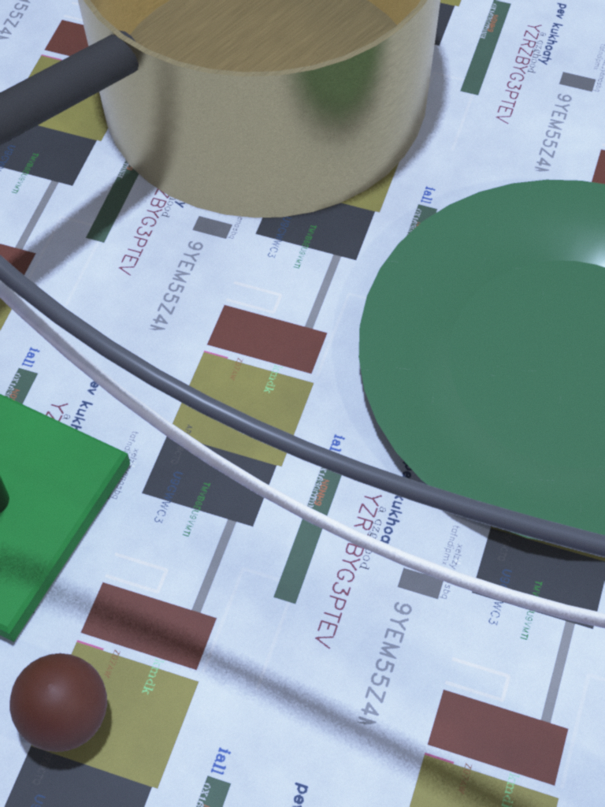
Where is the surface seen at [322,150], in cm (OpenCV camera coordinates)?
(1.1, -13.5, 72.8)

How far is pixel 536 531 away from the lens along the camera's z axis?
1.364 ft

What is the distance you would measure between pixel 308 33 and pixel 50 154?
176 millimetres

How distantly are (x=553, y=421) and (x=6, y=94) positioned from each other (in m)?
0.314

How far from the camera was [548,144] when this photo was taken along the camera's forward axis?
794mm

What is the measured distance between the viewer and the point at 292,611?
65.0 centimetres

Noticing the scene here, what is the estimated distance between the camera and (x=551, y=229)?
2.463 feet

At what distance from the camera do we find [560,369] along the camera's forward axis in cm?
71.2

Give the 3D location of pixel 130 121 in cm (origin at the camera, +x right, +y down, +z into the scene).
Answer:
(-9.4, -15.4, 74.5)

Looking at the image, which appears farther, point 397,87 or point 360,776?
point 397,87

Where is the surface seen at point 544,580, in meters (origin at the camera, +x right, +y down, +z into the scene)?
(0.117, 0.085, 0.657)

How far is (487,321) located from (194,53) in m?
0.256

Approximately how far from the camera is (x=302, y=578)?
0.659m

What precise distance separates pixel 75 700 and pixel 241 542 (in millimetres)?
121

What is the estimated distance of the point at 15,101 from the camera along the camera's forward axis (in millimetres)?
647

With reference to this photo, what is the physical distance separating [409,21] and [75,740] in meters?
0.383

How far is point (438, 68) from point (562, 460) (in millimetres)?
275

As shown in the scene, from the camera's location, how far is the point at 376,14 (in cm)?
84.4

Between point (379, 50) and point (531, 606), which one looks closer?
point (531, 606)

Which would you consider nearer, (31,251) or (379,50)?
(379,50)

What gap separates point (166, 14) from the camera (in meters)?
0.846

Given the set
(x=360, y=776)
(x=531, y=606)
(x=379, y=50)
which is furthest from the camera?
(x=379, y=50)

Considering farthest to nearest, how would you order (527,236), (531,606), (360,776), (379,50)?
(527,236) → (379,50) → (360,776) → (531,606)
